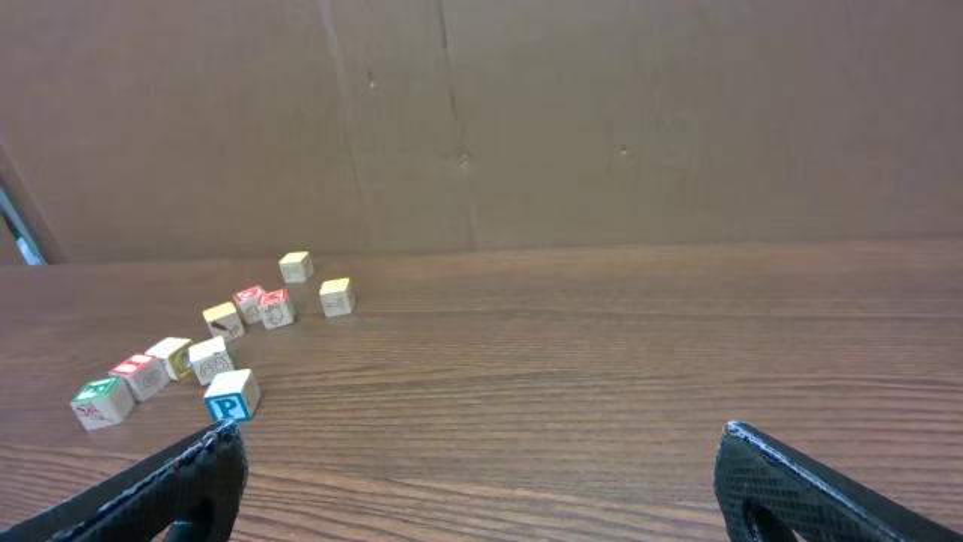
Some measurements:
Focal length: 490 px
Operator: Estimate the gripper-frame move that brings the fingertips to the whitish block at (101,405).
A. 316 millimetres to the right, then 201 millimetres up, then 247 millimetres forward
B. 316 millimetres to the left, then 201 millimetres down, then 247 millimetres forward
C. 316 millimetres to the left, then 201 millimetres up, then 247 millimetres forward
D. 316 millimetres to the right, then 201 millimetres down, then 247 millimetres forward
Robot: B
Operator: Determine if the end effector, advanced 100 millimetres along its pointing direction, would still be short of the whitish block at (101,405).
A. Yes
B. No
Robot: A
